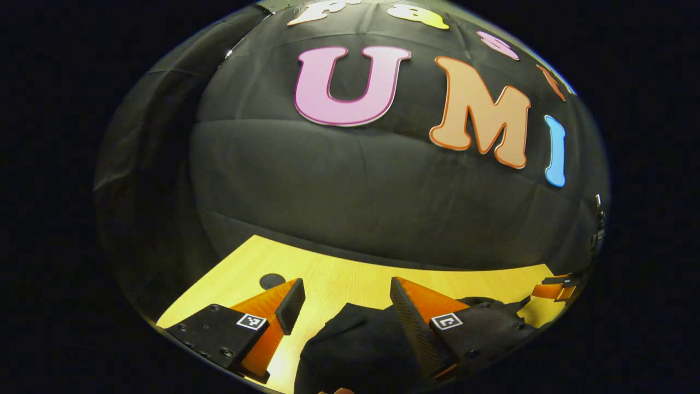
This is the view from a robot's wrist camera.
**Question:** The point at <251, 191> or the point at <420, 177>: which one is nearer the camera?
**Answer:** The point at <420, 177>.

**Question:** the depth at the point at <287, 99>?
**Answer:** 35.6 centimeters.

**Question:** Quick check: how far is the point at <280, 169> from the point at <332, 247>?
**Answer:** 27.4 centimeters.

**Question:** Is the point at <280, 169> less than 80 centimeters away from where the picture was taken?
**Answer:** Yes.

